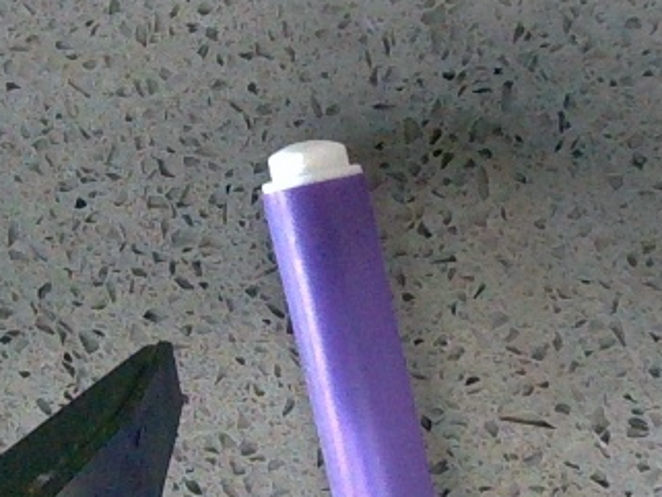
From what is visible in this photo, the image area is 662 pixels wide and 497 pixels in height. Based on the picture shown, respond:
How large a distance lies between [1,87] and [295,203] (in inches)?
2.19

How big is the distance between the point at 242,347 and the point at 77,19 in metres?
0.059

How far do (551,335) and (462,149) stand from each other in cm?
3.2

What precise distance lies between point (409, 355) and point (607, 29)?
5.9 cm

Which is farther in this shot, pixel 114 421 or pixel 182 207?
pixel 182 207

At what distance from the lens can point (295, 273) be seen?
0.121 m

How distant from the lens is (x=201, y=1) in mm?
131

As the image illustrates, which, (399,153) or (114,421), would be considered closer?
(114,421)

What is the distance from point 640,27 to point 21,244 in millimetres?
105

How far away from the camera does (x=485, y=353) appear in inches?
5.07

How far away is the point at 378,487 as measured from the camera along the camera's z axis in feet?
0.404

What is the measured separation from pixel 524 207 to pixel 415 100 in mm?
24

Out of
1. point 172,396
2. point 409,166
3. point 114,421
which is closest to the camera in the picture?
point 114,421

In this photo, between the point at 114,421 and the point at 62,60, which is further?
the point at 62,60

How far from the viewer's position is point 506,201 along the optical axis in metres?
0.126

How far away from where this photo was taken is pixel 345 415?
4.81 inches

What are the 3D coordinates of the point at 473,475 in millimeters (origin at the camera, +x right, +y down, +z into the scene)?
(23, 36, 130)

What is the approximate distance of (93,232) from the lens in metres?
0.138

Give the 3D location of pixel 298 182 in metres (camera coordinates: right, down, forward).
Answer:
(-0.004, -0.009, 0.119)

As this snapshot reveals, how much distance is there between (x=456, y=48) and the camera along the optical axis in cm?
12.5

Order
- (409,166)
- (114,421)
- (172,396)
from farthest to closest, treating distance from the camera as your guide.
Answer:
1. (409,166)
2. (172,396)
3. (114,421)

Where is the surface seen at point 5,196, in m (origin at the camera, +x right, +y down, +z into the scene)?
(-0.052, -0.009, 0.140)

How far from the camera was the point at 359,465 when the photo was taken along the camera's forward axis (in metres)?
0.123
